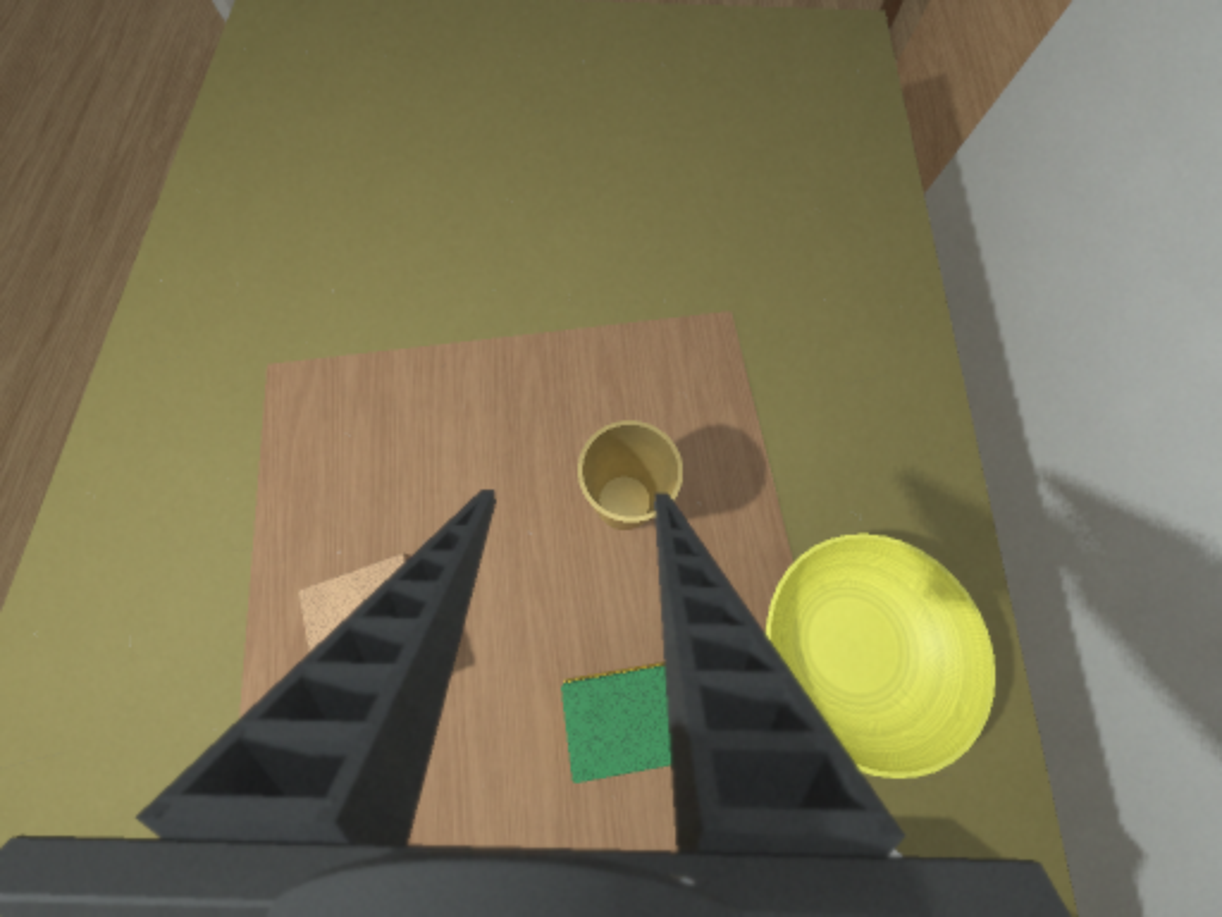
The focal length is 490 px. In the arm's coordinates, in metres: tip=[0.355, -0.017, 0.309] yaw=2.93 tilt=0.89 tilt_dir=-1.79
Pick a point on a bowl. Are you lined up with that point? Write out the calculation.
Bowl: pixel (886, 653)
Going straight down, the gripper lands at: (594, 572)
Gap right in the image: about 0.217 m
Gap up in the image: about -0.054 m
Image right, in the arm's axes = (cos(yaw), sin(yaw)) = (cos(2.93), sin(2.93)) = (-0.978, 0.210)
Image up, in the arm's axes = (-sin(yaw), cos(yaw)) = (-0.210, -0.978)
Move = gap right * image right + gap up * image up = 0.217 * (-0.978, 0.210) + (-0.054) * (-0.210, -0.978) = (-0.201, 0.098) m
Target = tip + move = (0.355, -0.017) + (-0.201, 0.098) = (0.154, 0.081) m
Length of the move = sqrt((-0.201)^2 + 0.098^2) = 0.224 m
Lined up (within 0.02 m)? 0.224 >= 0.02, so no
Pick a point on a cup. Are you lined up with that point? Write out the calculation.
Cup: pixel (628, 471)
Going straight down, the gripper lands at: (594, 572)
Gap right in the image: about 0.025 m
Gap up in the image: about 0.077 m
Image right, in the arm's axes = (cos(yaw), sin(yaw)) = (cos(2.93), sin(2.93)) = (-0.978, 0.210)
Image up, in the arm's axes = (-sin(yaw), cos(yaw)) = (-0.210, -0.978)
Move = gap right * image right + gap up * image up = 0.025 * (-0.978, 0.210) + 0.077 * (-0.210, -0.978) = (-0.041, -0.070) m
Target = tip + move = (0.355, -0.017) + (-0.041, -0.070) = (0.314, -0.087) m
Length of the move = sqrt((-0.041)^2 + (-0.070)^2) = 0.081 m
Lined up (within 0.02 m)? 0.081 >= 0.02, so no
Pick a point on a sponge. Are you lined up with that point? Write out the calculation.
Sponge: pixel (616, 722)
Going straight down, the gripper lands at: (594, 572)
Gap right in the image: about 0.019 m
Gap up in the image: about -0.098 m
Image right, in the arm's axes = (cos(yaw), sin(yaw)) = (cos(2.93), sin(2.93)) = (-0.978, 0.210)
Image up, in the arm's axes = (-sin(yaw), cos(yaw)) = (-0.210, -0.978)
Move = gap right * image right + gap up * image up = 0.019 * (-0.978, 0.210) + (-0.098) * (-0.210, -0.978) = (0.002, 0.100) m
Target = tip + move = (0.355, -0.017) + (0.002, 0.100) = (0.357, 0.083) m
Length of the move = sqrt(0.002^2 + 0.100^2) = 0.100 m
Lined up (within 0.02 m)? 0.100 >= 0.02, so no
